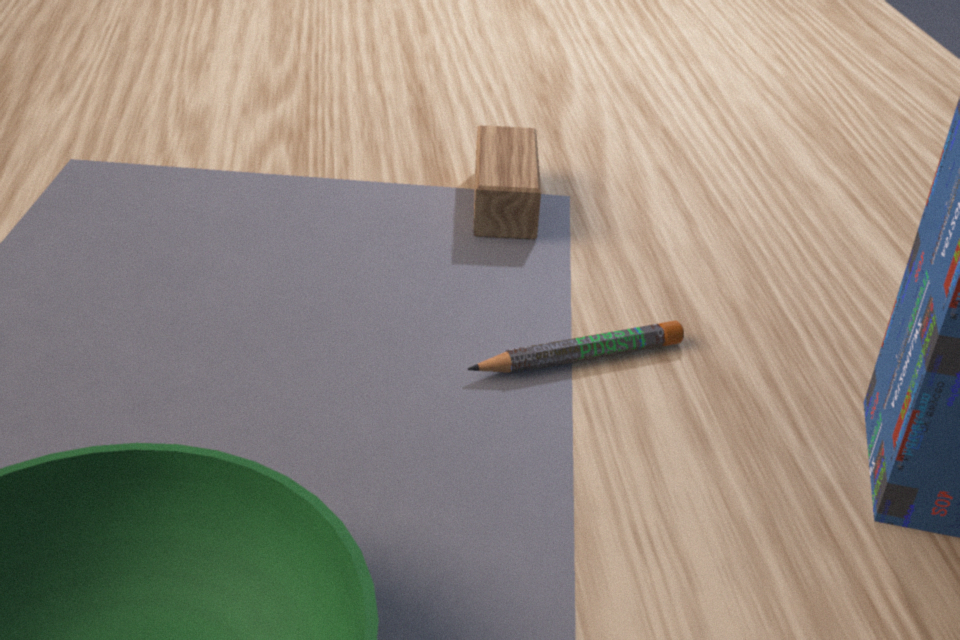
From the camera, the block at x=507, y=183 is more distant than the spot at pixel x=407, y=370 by 7.4 centimetres.
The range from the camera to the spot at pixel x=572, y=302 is 46.5 centimetres.
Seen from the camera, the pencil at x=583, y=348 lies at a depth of 42.5 centimetres.
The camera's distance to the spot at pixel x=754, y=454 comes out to 39.0 centimetres.
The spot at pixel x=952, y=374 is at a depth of 32.8 centimetres.
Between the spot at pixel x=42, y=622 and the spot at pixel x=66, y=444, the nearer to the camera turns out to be the spot at pixel x=42, y=622.
